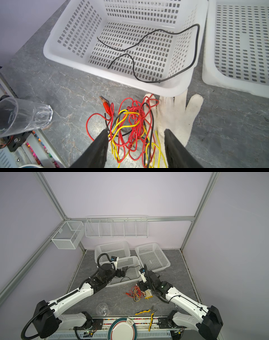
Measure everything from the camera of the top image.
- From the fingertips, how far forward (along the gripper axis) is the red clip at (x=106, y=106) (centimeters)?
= 14.4
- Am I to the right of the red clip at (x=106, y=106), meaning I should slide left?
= Yes
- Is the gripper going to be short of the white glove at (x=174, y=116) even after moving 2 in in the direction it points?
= Yes
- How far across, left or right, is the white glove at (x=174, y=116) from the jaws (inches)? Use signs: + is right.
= 3.7
